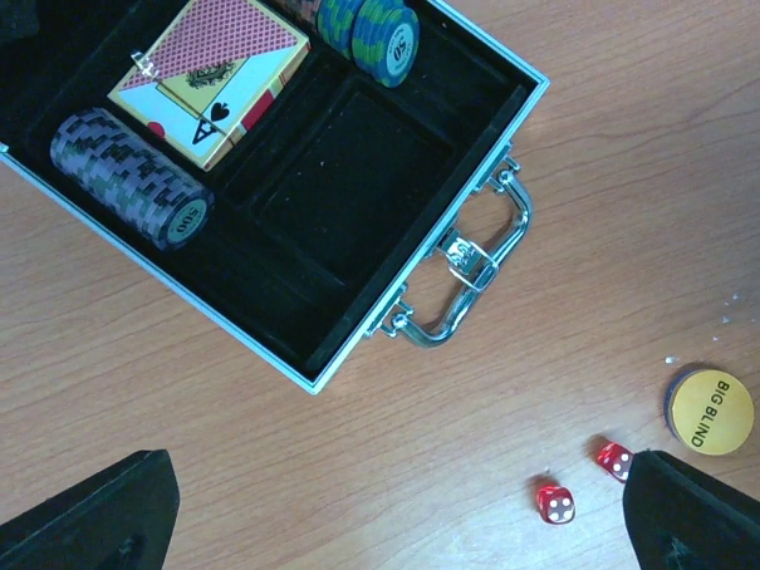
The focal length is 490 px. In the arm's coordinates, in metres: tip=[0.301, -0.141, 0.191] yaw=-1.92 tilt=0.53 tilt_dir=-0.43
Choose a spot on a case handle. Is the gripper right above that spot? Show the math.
Case handle: at (472, 264)
Going straight down, the gripper lands at: (386, 395)
Offset right in the picture ~ 0.046 m
Offset up in the picture ~ 0.071 m
Picture right, in the arm's axes = (cos(yaw), sin(yaw)) = (cos(-1.92), sin(-1.92)) = (-0.342, -0.940)
Picture up, in the arm's axes = (-sin(yaw), cos(yaw)) = (0.940, -0.342)
Move = offset right * picture right + offset up * picture up = 0.046 * (-0.342, -0.940) + 0.071 * (0.940, -0.342) = (0.051, -0.068) m
Target = tip + move = (0.301, -0.141) + (0.051, -0.068) = (0.352, -0.209) m
Length of the move = sqrt(0.051**2 + (-0.068)**2) = 0.085 m
Lined up (within 0.02 m)? 0.085 >= 0.02, so no
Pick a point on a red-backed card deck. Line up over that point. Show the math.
Red-backed card deck: at (228, 55)
Going straight down, the gripper lands at: (386, 395)
Offset right in the picture ~ -0.085 m
Offset up in the picture ~ 0.181 m
Picture right, in the arm's axes = (cos(yaw), sin(yaw)) = (cos(-1.92), sin(-1.92)) = (-0.342, -0.940)
Picture up, in the arm's axes = (-sin(yaw), cos(yaw)) = (0.940, -0.342)
Move = offset right * picture right + offset up * picture up = -0.085 * (-0.342, -0.940) + 0.181 * (0.940, -0.342) = (0.199, 0.018) m
Target = tip + move = (0.301, -0.141) + (0.199, 0.018) = (0.500, -0.123) m
Length of the move = sqrt(0.199**2 + 0.018**2) = 0.200 m
Lined up before moving (within 0.02 m)? 0.200 >= 0.02, so no
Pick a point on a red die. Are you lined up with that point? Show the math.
Red die: at (554, 499)
Going straight down, the gripper lands at: (386, 395)
Offset right in the picture ~ 0.089 m
Offset up in the picture ~ -0.054 m
Picture right, in the arm's axes = (cos(yaw), sin(yaw)) = (cos(-1.92), sin(-1.92)) = (-0.342, -0.940)
Picture up, in the arm's axes = (-sin(yaw), cos(yaw)) = (0.940, -0.342)
Move = offset right * picture right + offset up * picture up = 0.089 * (-0.342, -0.940) + (-0.054) * (0.940, -0.342) = (-0.081, -0.065) m
Target = tip + move = (0.301, -0.141) + (-0.081, -0.065) = (0.220, -0.206) m
Length of the move = sqrt((-0.081)**2 + (-0.065)**2) = 0.104 m
Lined up (within 0.02 m)? 0.104 >= 0.02, so no
